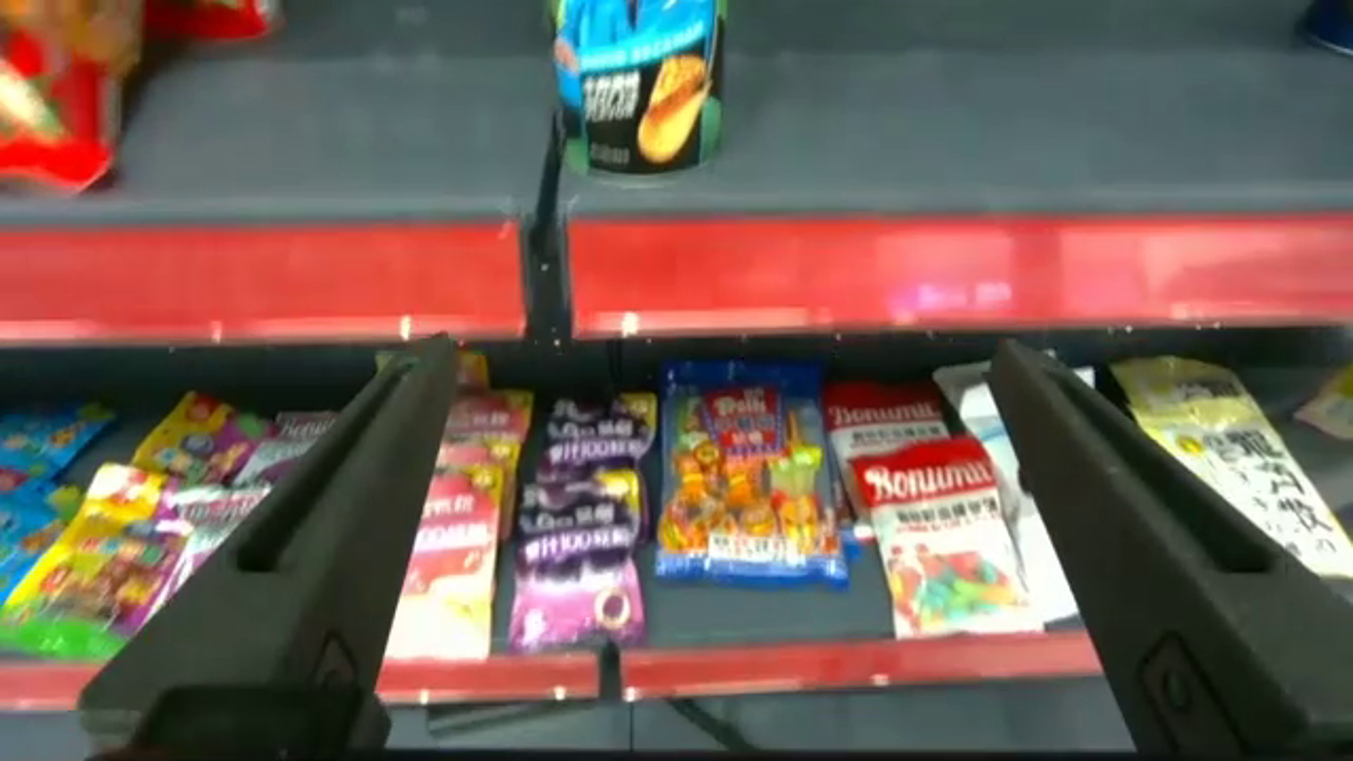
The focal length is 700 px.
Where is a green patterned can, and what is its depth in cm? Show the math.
Location: (641, 85)
Edge pixels: (559, 86), (719, 86)
Size in the image = 719 − 559 = 160 px
Real size ≈ 5.7 cm
Depth = focal length × real size / size in the image = 700 × 5.7 / 160 = 24.9 cm
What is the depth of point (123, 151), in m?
0.285
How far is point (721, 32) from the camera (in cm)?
24.2
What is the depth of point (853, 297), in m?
0.259
